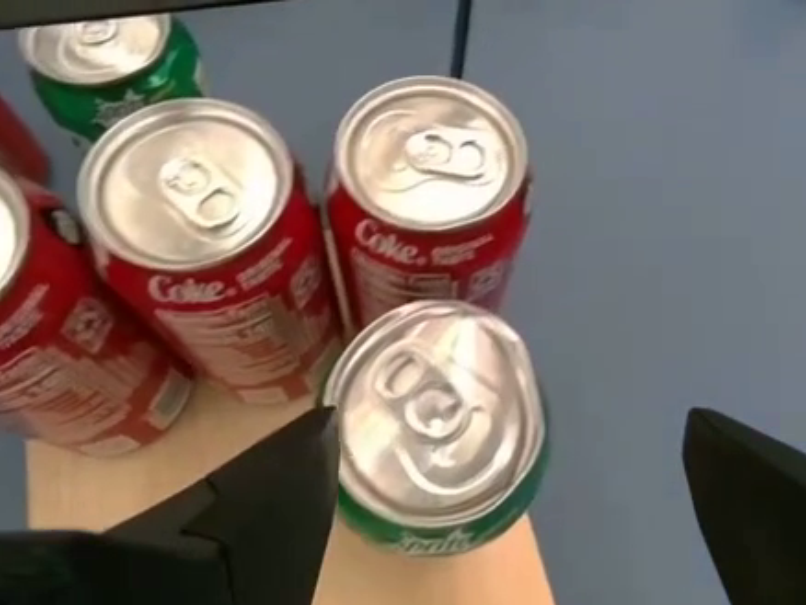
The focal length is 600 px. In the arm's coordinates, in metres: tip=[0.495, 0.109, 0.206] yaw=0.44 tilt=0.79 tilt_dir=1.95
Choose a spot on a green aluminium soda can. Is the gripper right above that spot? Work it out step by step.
Green aluminium soda can: pixel (429, 388)
Spot straight below the gripper: (503, 474)
Gap right in the image ≈ -0.017 m
Gap up in the image ≈ 0.019 m
Image right, in the arm's axes = (cos(yaw), sin(yaw)) = (cos(0.44), sin(0.44)) = (0.905, 0.426)
Image up, in the arm's axes = (-sin(yaw), cos(yaw)) = (-0.426, 0.905)
Move = gap right × image right + gap up × image up = -0.017 × (0.905, 0.426) + 0.019 × (-0.426, 0.905) = (-0.023, 0.010) m
Goal = tip + move = (0.495, 0.109) + (-0.023, 0.010) = (0.472, 0.119) m
Distance to move = √((-0.023)² + 0.010²) = 0.025 m
Lined up (within 0.02 m)? 0.025 ≥ 0.02, so no
